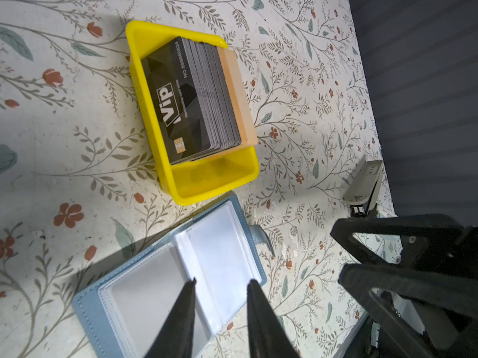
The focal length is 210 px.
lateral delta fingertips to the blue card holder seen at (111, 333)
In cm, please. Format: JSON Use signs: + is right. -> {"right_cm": -7.5}
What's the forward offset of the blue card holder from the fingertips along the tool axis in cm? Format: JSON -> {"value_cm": 1.9}
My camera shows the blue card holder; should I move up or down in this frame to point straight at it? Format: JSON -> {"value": "down"}
